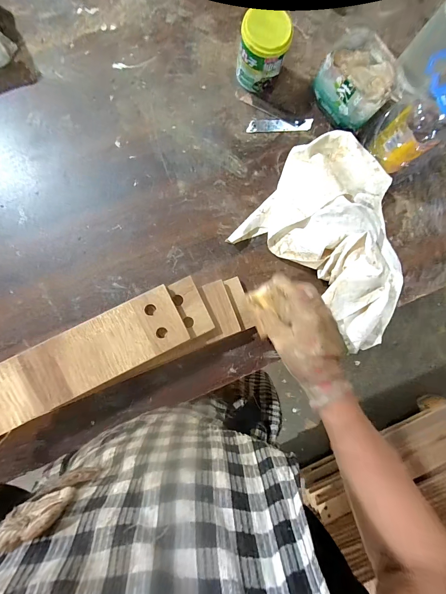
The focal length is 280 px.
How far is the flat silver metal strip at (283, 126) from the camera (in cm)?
43.3
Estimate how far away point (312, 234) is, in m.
0.374
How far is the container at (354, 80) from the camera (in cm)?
40.8
